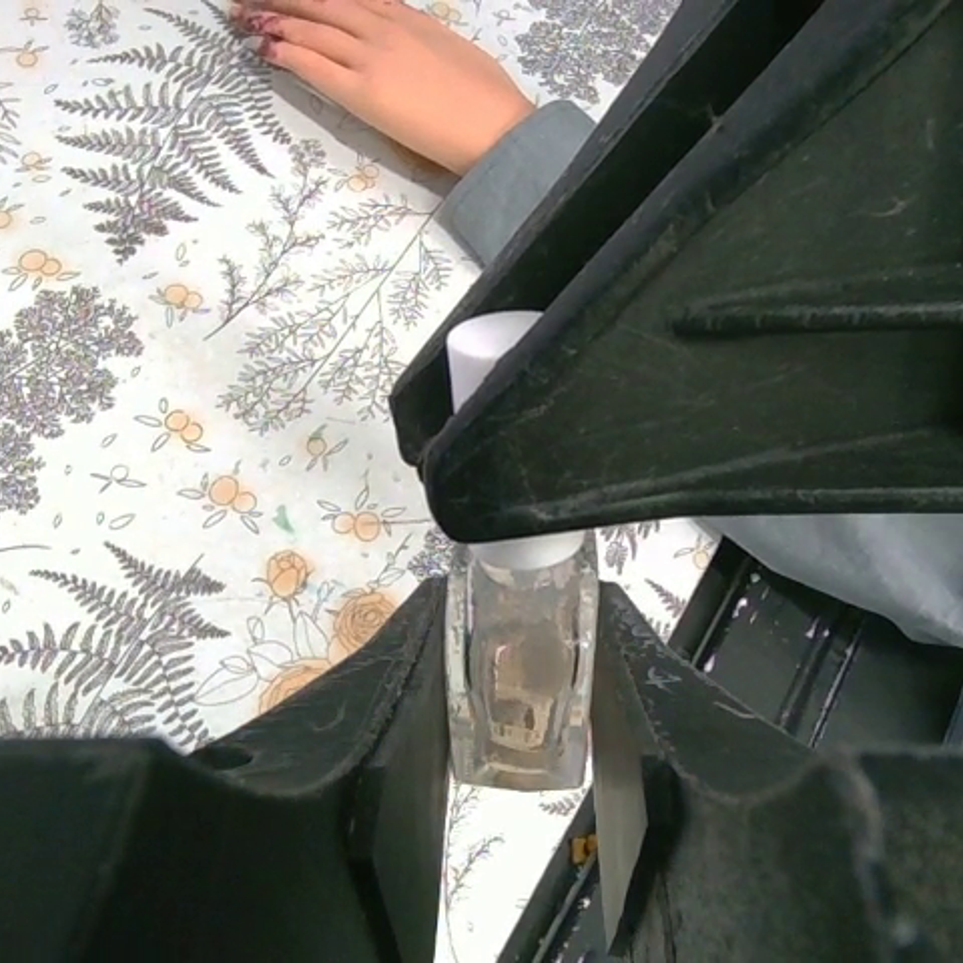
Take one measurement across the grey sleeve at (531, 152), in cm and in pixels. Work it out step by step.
True size ≈ 8.2 cm
Edge pixels: (460, 240), (571, 103)
Size in the image = √((571 − 460)² + (240 − 103)²) = 176 px
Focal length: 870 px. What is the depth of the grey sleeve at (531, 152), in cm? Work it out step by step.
Depth = focal length × true size ÷ size in the image = 870 × 8.2 ÷ 176 = 40.5 cm
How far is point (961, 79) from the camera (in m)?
0.087
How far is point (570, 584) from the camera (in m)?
0.116
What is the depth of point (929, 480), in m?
0.102
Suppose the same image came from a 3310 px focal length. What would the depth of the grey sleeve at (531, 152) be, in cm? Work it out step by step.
Depth = focal length × true size ÷ size in the image = 3310 × 8.2 ÷ 176 = 154.2 cm
